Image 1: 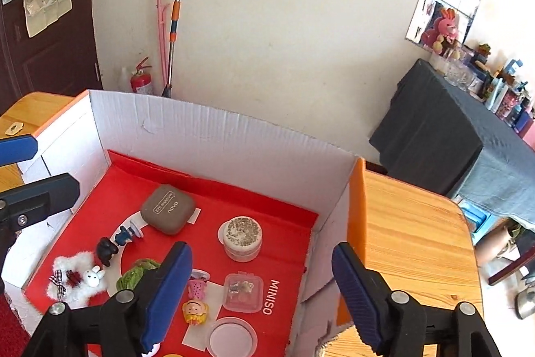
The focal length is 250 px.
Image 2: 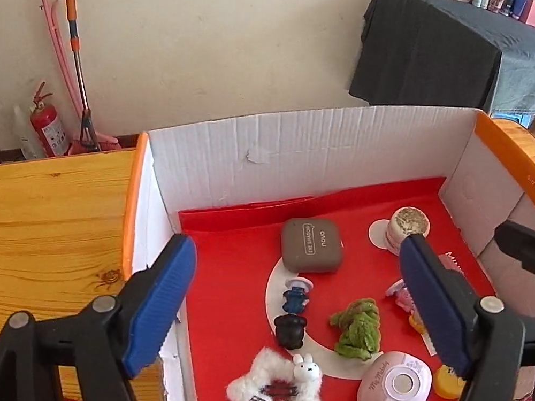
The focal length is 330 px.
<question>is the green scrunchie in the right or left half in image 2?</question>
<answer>Right.</answer>
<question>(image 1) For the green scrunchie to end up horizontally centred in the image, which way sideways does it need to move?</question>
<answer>Right.</answer>
